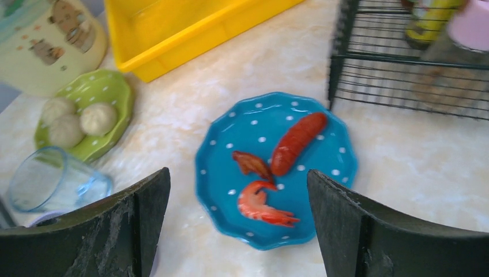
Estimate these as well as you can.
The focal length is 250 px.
Give me the longest visible dimension of the red sausage at (303,132). Round it.

That's around 0.09 meters.

What distance separates the red sausage at (303,132) from the camera? Round it.

Looks like 0.30 meters.

farther from camera: the shrimp at (255,210) or the plate at (248,130)?

The plate, it's more distant.

How much is the width of the red sausage at (303,132)? Round it.

Roughly 0.03 meters.

